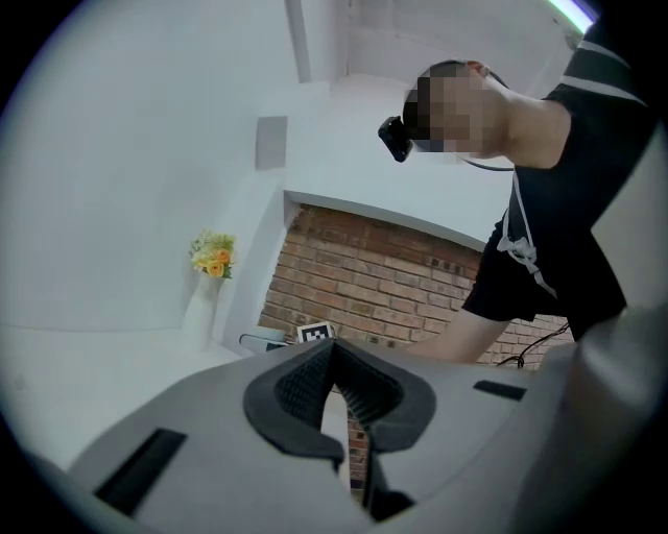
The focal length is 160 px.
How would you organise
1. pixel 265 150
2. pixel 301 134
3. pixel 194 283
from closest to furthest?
pixel 194 283 → pixel 265 150 → pixel 301 134

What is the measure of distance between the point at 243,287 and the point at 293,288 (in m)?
0.210

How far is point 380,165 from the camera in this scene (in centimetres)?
62.7

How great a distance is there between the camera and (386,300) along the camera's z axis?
64.0 cm

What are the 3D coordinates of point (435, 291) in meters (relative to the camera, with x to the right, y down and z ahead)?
(0.463, 0.116, 0.638)

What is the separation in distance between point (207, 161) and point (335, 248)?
1.917ft

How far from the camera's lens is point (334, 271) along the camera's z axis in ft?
2.226

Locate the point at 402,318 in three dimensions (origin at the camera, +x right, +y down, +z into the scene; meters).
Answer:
(0.292, 0.224, 0.620)

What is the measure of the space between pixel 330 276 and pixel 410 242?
409 millimetres

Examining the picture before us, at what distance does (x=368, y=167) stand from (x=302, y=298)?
2.123 feet

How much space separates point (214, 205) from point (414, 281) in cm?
84.2

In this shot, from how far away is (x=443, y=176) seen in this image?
0.603m

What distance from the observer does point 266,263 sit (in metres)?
0.643

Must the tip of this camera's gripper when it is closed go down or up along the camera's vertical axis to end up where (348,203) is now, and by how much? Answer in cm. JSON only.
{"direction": "up", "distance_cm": 30.7}

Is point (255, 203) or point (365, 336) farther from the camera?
point (365, 336)

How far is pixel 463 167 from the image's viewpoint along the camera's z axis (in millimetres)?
614

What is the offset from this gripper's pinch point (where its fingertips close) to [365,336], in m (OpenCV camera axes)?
(0.125, 0.237, 0.500)

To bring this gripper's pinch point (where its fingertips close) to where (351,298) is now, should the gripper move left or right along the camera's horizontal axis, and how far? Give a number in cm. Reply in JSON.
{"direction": "right", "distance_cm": 6.6}

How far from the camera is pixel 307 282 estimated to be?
0.672m

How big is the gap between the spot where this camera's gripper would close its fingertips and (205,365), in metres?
0.432

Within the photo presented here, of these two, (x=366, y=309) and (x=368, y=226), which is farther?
(x=368, y=226)

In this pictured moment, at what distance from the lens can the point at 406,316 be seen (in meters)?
0.621

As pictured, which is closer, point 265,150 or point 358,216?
point 265,150

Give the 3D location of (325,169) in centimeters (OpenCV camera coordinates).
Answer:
(-3.6, -42.1, 62.2)

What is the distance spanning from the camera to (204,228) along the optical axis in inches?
16.91

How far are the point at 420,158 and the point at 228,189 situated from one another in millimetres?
865

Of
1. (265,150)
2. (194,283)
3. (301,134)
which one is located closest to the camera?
(194,283)
